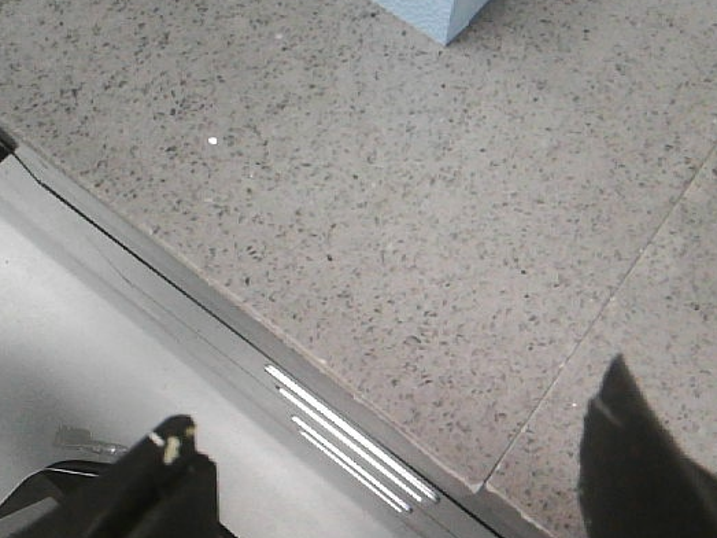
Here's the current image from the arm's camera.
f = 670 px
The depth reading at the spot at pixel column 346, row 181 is 29 centimeters.
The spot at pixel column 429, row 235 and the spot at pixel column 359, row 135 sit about 6 centimeters from each other.
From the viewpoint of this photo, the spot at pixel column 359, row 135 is 30 centimeters away.
